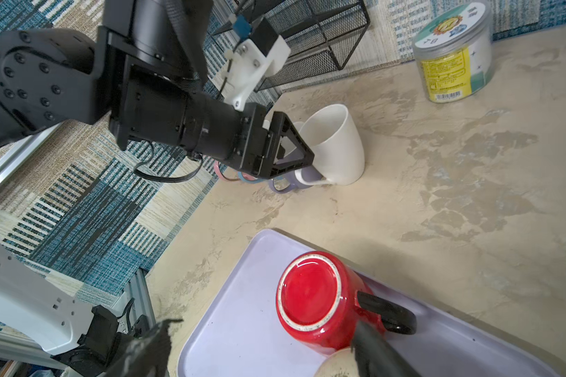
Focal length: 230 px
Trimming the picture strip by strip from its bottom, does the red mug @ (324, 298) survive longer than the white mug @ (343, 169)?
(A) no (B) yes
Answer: (A) no
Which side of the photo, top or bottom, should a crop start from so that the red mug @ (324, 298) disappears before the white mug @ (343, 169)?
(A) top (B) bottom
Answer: (B) bottom
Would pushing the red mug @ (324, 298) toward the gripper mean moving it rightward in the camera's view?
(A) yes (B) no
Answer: (B) no
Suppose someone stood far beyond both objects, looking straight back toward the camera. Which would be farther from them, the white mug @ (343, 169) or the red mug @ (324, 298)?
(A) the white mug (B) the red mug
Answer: (B) the red mug
